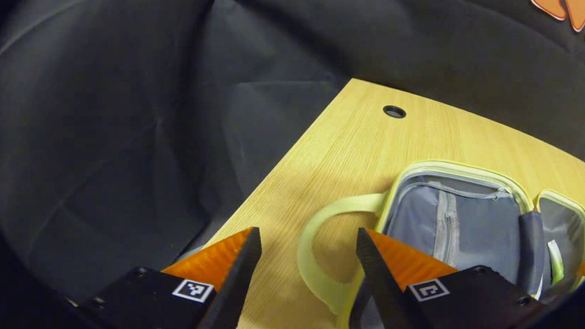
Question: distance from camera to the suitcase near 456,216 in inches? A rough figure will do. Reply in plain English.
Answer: About 9 in from the camera.

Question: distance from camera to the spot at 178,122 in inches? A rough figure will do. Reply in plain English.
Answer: About 23 in from the camera.

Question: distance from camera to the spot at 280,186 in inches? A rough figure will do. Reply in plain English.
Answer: About 12 in from the camera.

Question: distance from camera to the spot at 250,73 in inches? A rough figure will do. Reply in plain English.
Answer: About 24 in from the camera.

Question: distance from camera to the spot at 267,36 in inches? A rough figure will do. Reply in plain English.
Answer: About 21 in from the camera.

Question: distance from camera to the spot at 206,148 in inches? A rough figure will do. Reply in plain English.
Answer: About 29 in from the camera.

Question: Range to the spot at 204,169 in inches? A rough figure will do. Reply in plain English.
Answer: Close to 30 in.

